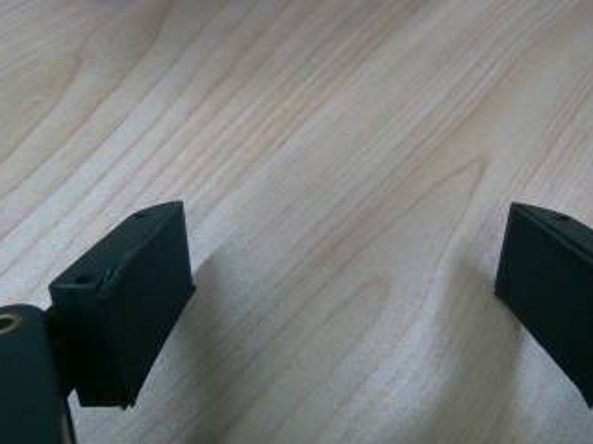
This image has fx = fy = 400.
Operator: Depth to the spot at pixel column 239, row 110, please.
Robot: 13.0 centimeters.
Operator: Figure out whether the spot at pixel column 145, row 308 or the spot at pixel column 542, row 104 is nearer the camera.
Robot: The spot at pixel column 145, row 308.
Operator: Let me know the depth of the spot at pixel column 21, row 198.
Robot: 11.8 centimeters.
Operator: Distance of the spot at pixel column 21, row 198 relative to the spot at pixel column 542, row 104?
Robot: 16.4 centimeters.
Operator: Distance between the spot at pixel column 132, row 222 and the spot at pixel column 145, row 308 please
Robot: 1.8 centimeters.
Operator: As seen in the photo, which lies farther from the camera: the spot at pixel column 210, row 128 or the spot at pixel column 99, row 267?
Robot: The spot at pixel column 210, row 128.
